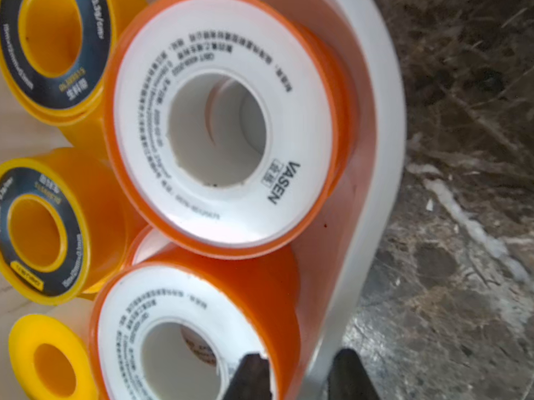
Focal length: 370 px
Which should a helper touch first if told to work through the objects from right to left in this photo, the orange-white spool at (188, 311) or the yellow spool at (61, 221)?
the orange-white spool
In this photo, which edge of the sealing tape spool at (268, 127) faces toward the yellow spool at (61, 221): right or left?
left
